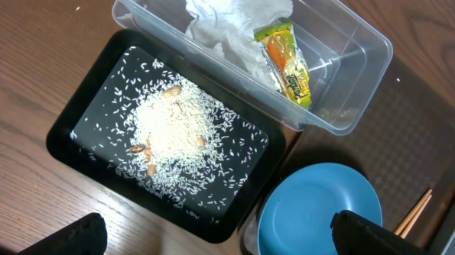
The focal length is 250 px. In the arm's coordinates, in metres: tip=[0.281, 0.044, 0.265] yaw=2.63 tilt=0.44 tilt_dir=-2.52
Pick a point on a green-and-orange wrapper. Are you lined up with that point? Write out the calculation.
Green-and-orange wrapper: at (275, 38)
Going straight down, the gripper lands at: (179, 150)
Offset right in the picture ≈ 0.122 m
Offset up in the picture ≈ 0.154 m
Picture right, in the arm's axes = (cos(yaw), sin(yaw)) = (cos(2.63), sin(2.63)) = (-0.872, 0.490)
Picture up, in the arm's axes = (-sin(yaw), cos(yaw)) = (-0.490, -0.872)
Move = offset right × picture right + offset up × picture up = 0.122 × (-0.872, 0.490) + 0.154 × (-0.490, -0.872) = (-0.182, -0.075) m
Goal = tip + move = (0.281, 0.044) + (-0.182, -0.075) = (0.099, -0.031) m
Distance to move = √((-0.182)² + (-0.075)²) = 0.197 m
Lined up (within 0.02 m)? 0.197 ≥ 0.02, so no
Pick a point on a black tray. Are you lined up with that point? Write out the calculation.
Black tray: at (73, 153)
Going straight down, the gripper lands at: (179, 150)
Offset right in the picture ≈ -0.144 m
Offset up in the picture ≈ -0.005 m
Picture right, in the arm's axes = (cos(yaw), sin(yaw)) = (cos(2.63), sin(2.63)) = (-0.872, 0.490)
Picture up, in the arm's axes = (-sin(yaw), cos(yaw)) = (-0.490, -0.872)
Move = offset right × picture right + offset up × picture up = -0.144 × (-0.872, 0.490) + (-0.005) × (-0.490, -0.872) = (0.128, -0.066) m
Goal = tip + move = (0.281, 0.044) + (0.128, -0.066) = (0.409, -0.022) m
Distance to move = √(0.128² + (-0.066)²) = 0.144 m
Lined up (within 0.02 m)? 0.144 ≥ 0.02, so no
